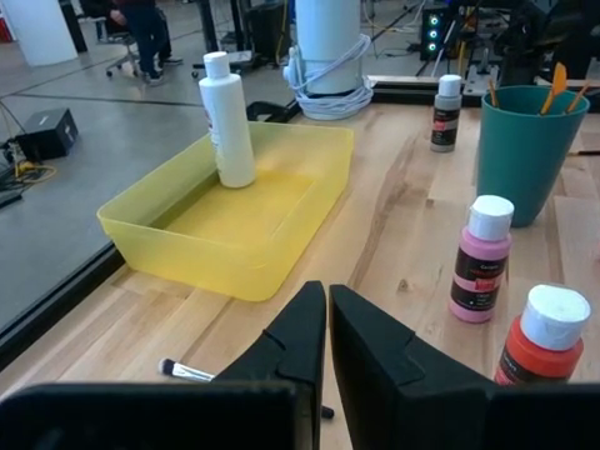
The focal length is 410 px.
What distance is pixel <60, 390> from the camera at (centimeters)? Around 3.5 centimeters.
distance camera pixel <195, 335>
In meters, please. It's about 0.334 meters away.
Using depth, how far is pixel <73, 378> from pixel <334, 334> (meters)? About 0.294 meters.
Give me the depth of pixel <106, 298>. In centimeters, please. Close to 37.9 centimeters.
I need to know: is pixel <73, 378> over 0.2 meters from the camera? Yep.
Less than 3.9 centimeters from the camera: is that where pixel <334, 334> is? Nope.
